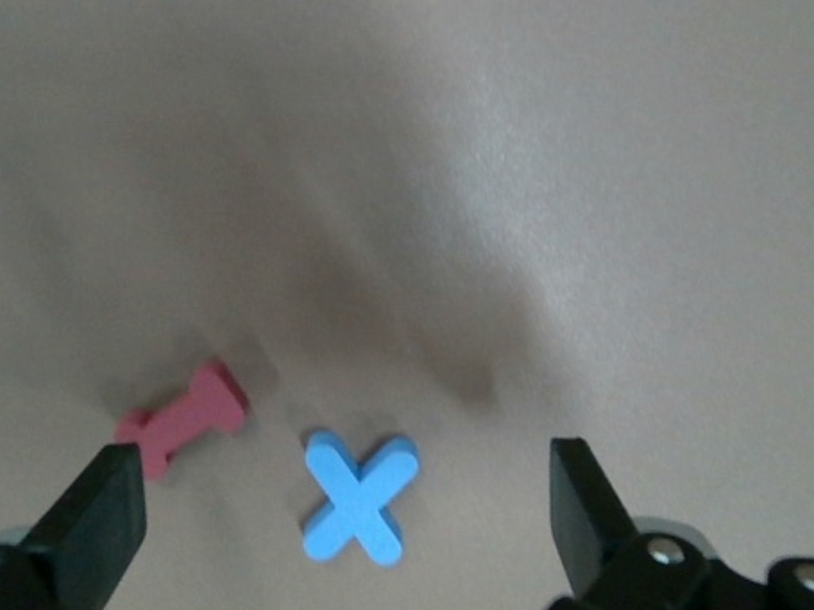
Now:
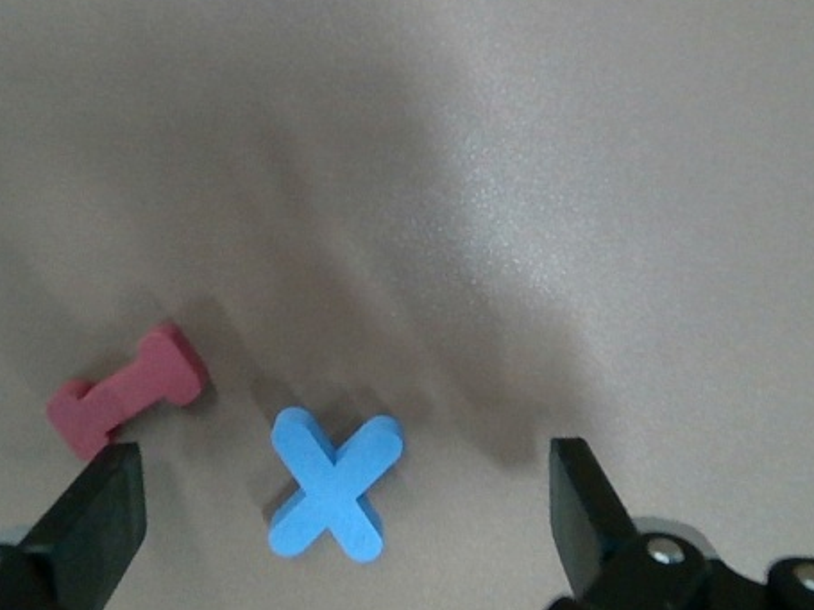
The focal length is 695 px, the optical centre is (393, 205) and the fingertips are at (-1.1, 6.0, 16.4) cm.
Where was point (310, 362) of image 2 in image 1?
[337, 391]
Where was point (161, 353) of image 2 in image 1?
[209, 385]
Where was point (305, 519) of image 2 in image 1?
[334, 528]
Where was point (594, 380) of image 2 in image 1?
[589, 375]
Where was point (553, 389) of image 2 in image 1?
[549, 383]
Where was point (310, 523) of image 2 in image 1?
[339, 531]
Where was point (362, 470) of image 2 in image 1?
[383, 486]
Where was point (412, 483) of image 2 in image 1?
[427, 496]
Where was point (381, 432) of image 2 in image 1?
[400, 452]
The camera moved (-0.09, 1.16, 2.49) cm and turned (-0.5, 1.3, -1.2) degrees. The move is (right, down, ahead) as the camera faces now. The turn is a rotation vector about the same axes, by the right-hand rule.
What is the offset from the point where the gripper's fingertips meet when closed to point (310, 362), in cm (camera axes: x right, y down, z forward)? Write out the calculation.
Match in image 1: (337, 391)
Lens distortion: small
Without the rotation = (337, 391) rotated by (0.5, -1.3, 1.2) degrees = (317, 384)
Parallax in y = 384 − 362 = 22 px
Pixels from centre = 384 − 205 = 179 px
Depth = (focal length × move down − pixels from centre × move ahead) ÷ parallax = (695 × 1.16 − 179 × 2.49) ÷ 22 = (806.2 − 445.71) ÷ 22 = 360.49 ÷ 22 = 16.4 cm
Right of the camera = (x − centre x) × depth ÷ focal length = (310 − 393) × 16.4 ÷ 695 = -2.0 cm
Down from the camera = (y − centre y) × depth ÷ focal length = (362 − 205) × 16.4 ÷ 695 = 3.7 cm
Offset = (right, down, depth) − fingertips = (-2.0, 3.7, 16.4) − (-1.1, 6.0, 16.4) = (-0.9, -2.3, 0.0) cm
If I closed now, would that point be between the fingertips? no
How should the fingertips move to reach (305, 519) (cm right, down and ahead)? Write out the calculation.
Match in image 1: (334, 528)
Lens distortion: small
Without the rotation = (334, 528) rotated by (0.5, -1.3, 1.2) degrees = (312, 520)
Parallax in x = 312 − 305 = 7 px, too small to triangulate
Estimated depth ≈ 15.2 cm
Right of the camera = (x − centre x) × depth ÷ focal length = (305 − 393) × 15.2 ÷ 695 = -1.9 cm
Down from the camera = (y − centre y) × depth ÷ focal length = (519 − 205) × 15.2 ÷ 695 = 6.9 cm
Offset = (right, down, depth) − fingertips = (-1.9, 6.9, 15.2) − (-1.1, 6.0, 16.4) = (-0.8, 0.9, -1.2) cm
If I closed now, would that point be between the fingertips? yes
